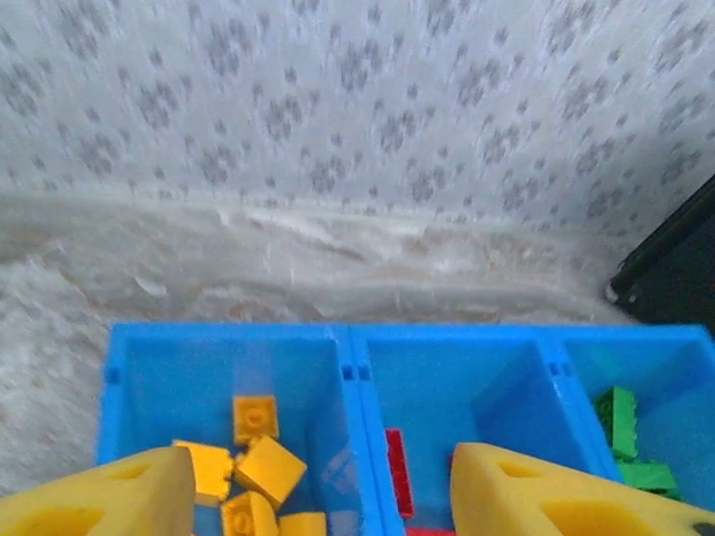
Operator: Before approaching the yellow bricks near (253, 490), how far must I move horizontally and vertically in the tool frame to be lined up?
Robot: left by 1.8in / down by 8.9in
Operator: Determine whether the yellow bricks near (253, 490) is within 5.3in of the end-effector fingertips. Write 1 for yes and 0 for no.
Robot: 0
